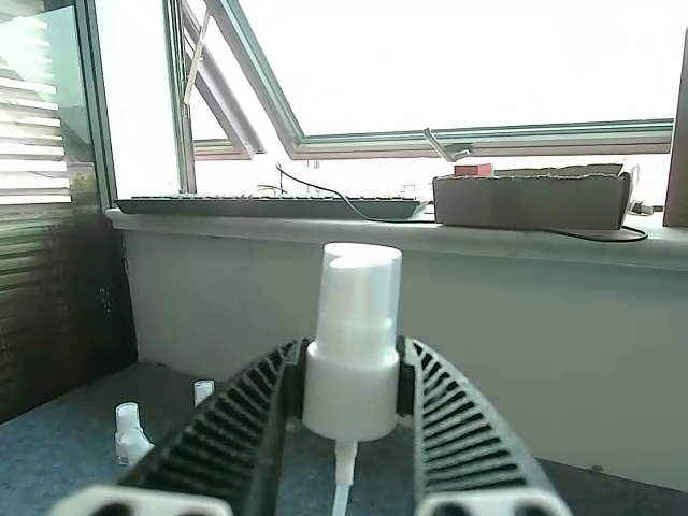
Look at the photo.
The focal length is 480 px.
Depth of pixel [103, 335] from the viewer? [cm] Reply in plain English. The camera's distance to pixel [103, 335] comes out to 80.0 cm.
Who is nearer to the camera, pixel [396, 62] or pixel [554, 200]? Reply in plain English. In the depth comparison of pixel [396, 62] and pixel [554, 200], the closer one is pixel [554, 200].
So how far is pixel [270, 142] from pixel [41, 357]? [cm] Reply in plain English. Pixel [270, 142] and pixel [41, 357] are 65.2 cm apart.
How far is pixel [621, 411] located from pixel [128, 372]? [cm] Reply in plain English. The Euclidean distance from pixel [621, 411] to pixel [128, 372] measures 71.9 cm.
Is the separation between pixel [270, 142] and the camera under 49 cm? No.
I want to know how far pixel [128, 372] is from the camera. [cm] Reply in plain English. The depth of pixel [128, 372] is 80.6 cm.
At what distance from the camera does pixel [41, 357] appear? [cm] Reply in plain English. The camera sees pixel [41, 357] at a depth of 71.9 cm.
